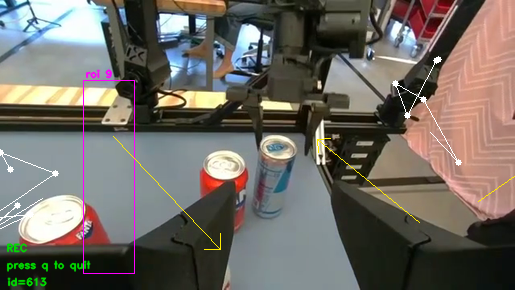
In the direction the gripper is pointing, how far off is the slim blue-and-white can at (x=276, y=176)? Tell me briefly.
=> Approx. 24.1 cm.
